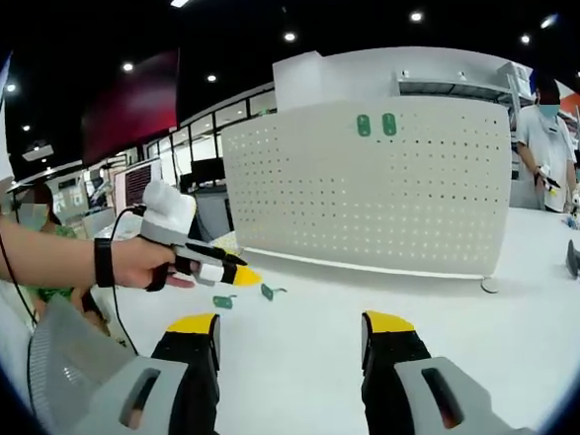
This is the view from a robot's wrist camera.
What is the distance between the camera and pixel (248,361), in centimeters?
Approximately 24.3 centimeters.
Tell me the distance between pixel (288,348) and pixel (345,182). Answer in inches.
Approximately 12.9 inches.
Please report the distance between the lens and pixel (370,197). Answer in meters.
Approximately 0.401 meters.
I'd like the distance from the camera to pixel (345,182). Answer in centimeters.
Approximately 41.8 centimeters.
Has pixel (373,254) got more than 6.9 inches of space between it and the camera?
Yes.
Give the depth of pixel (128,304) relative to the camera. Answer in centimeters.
Approximately 35.5 centimeters.
